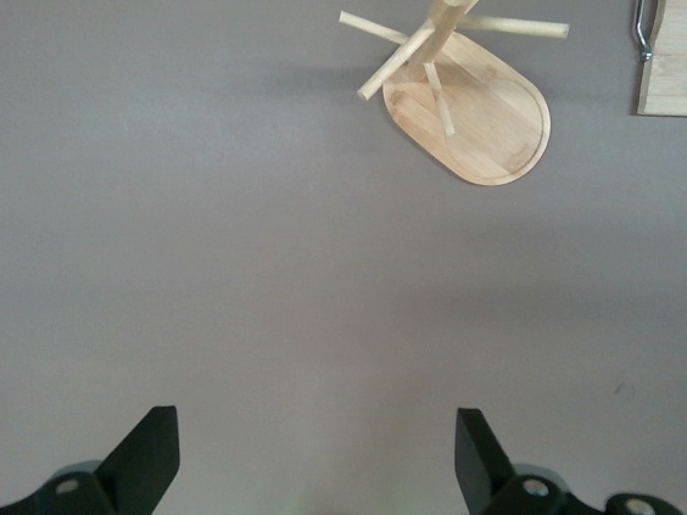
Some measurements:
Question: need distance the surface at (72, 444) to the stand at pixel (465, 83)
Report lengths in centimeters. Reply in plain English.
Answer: The estimated distance from the stand at pixel (465, 83) to the surface at (72, 444) is 75.1 cm.

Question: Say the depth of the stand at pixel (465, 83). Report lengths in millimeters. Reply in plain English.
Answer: The stand at pixel (465, 83) has a depth from the camera of 567 mm.

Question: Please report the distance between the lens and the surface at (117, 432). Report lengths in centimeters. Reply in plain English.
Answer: The depth of the surface at (117, 432) is 69.3 cm.

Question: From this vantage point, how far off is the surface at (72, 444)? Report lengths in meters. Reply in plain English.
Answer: The surface at (72, 444) lies at roughly 0.701 m from the camera.

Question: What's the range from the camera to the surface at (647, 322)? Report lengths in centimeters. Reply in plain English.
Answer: From where the picture was taken, the surface at (647, 322) is about 61.6 cm away.

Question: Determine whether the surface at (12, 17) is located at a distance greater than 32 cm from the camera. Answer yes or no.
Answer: yes

